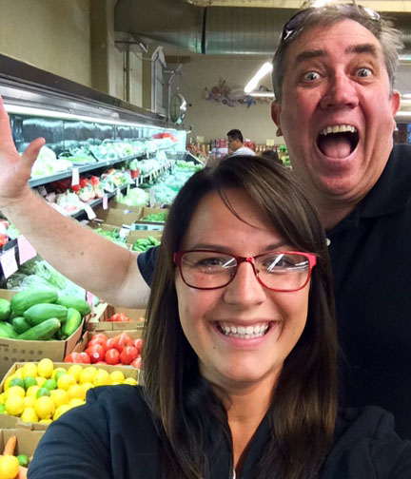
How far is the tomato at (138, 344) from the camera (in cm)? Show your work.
Opposite edges: (138, 338), (138, 353)
Physical span: about 8.3 cm
Apparent span = 353 - 338 = 15 px
Focal length: about 460 px
Distance from the camera = focal length * physical span / apparent span = 460 * 8.3 / 15 = 254.5 cm
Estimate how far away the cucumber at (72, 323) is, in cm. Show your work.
Opposite edges: (73, 308), (63, 338)
Physical span: about 17.4 cm
Apparent span = sqrt((73 - 63)^2 + (338 - 308)^2) = 32 px
Distance from the camera = focal length * physical span / apparent span = 460 * 17.4 / 32 = 250.1 cm
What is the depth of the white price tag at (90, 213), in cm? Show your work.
Opposite edges: (86, 204), (93, 219)
Physical span: about 13.8 cm
Apparent span = sqrt((93 - 86)^2 + (219 - 204)^2) = 17 px
Distance from the camera = focal length * physical span / apparent span = 460 * 13.8 / 17 = 373.4 cm
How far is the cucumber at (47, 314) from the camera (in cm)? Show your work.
Opposite edges: (23, 316), (67, 311)
Physical span: about 23.5 cm
Apparent span = sqrt((67 - 23)^2 + (316 - 311)^2) = 44 px
Distance from the camera = focal length * physical span / apparent span = 460 * 23.5 / 44 = 245.7 cm
